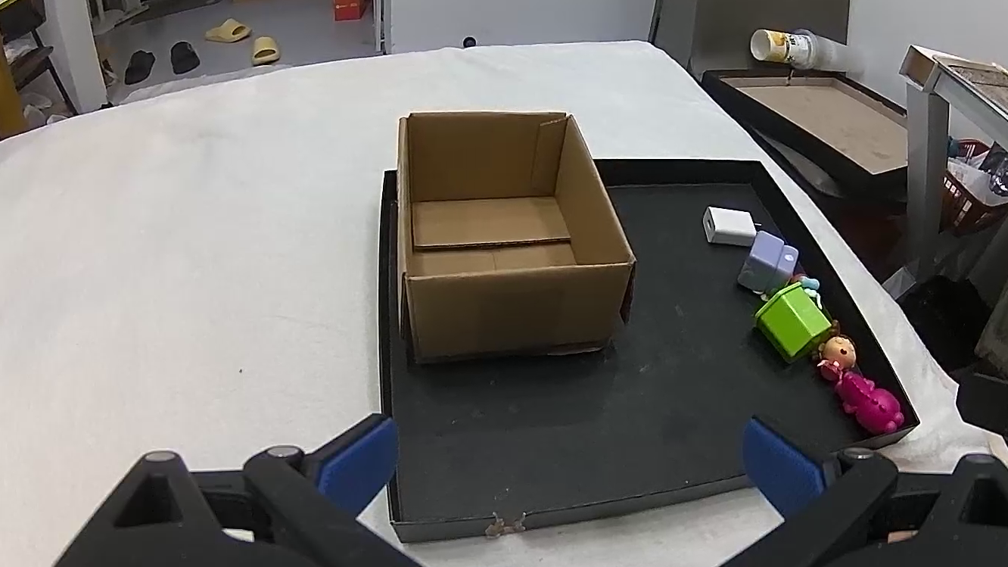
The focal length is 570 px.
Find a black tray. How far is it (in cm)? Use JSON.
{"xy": [579, 431], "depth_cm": 39.6}
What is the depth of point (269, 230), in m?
0.500
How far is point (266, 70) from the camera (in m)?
1.659
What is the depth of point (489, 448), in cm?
37.5
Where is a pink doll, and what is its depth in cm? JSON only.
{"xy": [857, 383], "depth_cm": 42.4}
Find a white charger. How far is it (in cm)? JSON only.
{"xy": [727, 224], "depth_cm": 55.0}
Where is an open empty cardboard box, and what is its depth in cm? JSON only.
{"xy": [502, 249], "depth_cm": 49.9}
